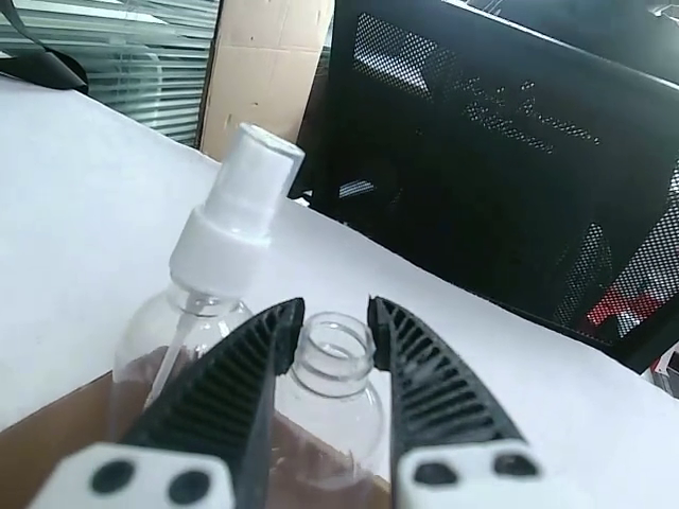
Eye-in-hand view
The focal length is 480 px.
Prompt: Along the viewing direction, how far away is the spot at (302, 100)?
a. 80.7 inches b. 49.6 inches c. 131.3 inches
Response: b.

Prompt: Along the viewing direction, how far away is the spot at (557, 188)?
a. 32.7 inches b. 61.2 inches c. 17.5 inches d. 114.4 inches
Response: c.

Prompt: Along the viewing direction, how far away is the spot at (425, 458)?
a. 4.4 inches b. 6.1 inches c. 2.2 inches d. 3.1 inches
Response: d.

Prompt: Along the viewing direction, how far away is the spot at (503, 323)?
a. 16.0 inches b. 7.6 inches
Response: a.

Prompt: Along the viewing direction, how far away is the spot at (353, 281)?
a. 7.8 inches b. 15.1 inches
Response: b.

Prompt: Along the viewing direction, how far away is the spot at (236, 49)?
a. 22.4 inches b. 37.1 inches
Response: b.

